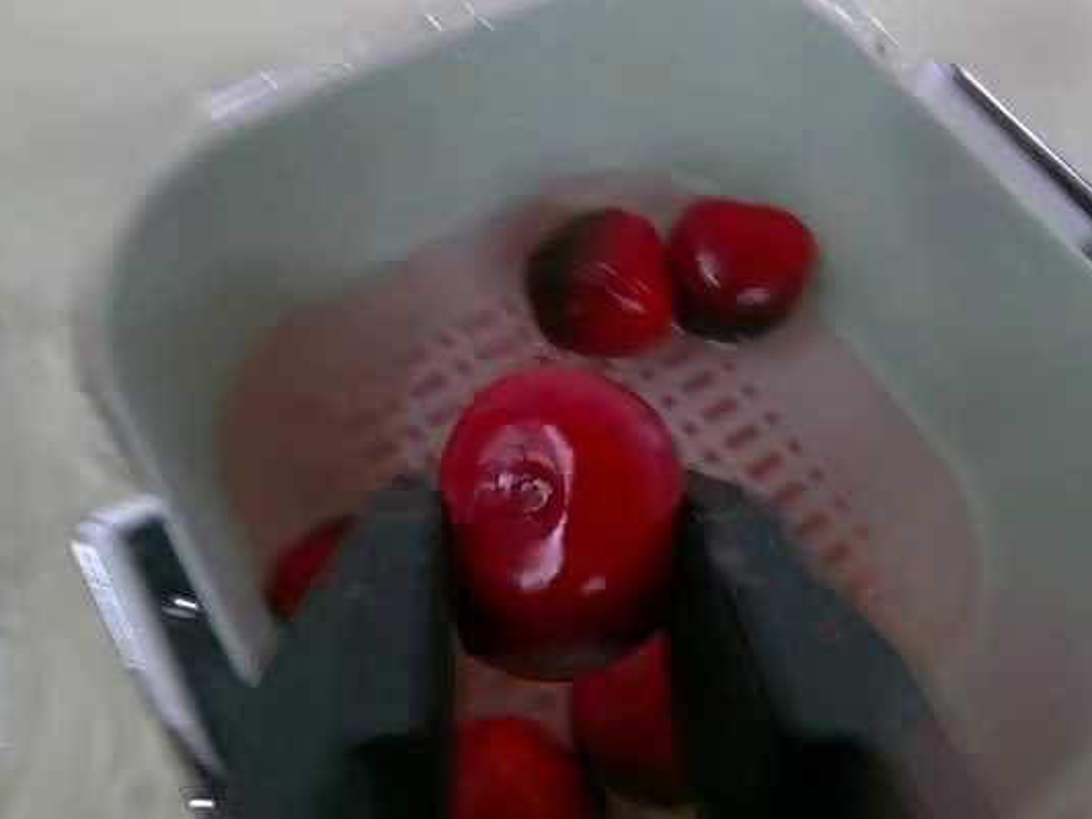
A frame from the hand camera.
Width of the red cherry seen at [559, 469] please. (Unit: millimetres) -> The real-world width of the red cherry seen at [559, 469] is close to 23 mm.
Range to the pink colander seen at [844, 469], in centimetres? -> In this image, the depth of the pink colander seen at [844, 469] is roughly 17.5 cm.
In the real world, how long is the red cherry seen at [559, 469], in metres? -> Judging from the image, the red cherry seen at [559, 469] is about 0.034 m long.
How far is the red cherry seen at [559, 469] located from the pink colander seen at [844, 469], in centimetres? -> Going straight from the red cherry seen at [559, 469] to the pink colander seen at [844, 469] covers 11.8 cm.
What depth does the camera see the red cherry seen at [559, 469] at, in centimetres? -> Relative to the camera, the red cherry seen at [559, 469] sits at a depth of 8.1 cm.
